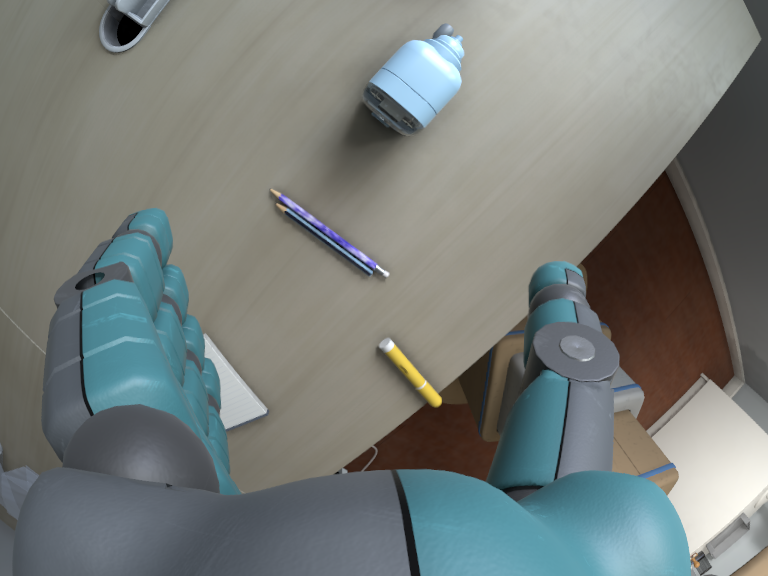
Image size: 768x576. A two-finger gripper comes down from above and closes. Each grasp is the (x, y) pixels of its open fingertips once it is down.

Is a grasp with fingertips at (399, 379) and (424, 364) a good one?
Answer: Yes

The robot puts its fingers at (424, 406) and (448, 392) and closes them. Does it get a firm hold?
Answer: No

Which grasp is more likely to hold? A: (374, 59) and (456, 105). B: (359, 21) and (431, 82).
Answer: A

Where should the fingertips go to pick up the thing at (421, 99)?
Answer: [[386, 45], [457, 106]]

